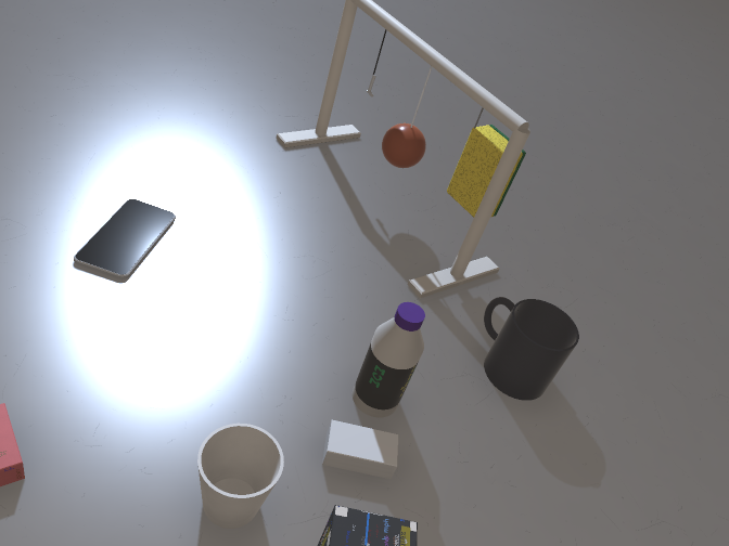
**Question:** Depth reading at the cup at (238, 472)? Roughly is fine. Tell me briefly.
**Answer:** Close to 66 centimeters.

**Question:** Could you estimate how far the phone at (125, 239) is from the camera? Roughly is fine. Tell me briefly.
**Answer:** 87 centimeters from the camera.

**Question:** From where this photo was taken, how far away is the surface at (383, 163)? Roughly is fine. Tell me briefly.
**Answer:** It's 119 centimeters away.

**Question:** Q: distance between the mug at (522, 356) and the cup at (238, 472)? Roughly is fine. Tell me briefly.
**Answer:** Straight line: 36 centimeters.

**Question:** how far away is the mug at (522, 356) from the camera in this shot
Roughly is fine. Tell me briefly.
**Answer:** 80 centimeters, roughly.

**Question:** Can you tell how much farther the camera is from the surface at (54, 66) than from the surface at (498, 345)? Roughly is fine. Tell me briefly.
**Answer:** The surface at (54, 66) sits 31 centimeters further back.

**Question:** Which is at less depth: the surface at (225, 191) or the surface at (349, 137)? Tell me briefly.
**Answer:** Should be the surface at (225, 191).

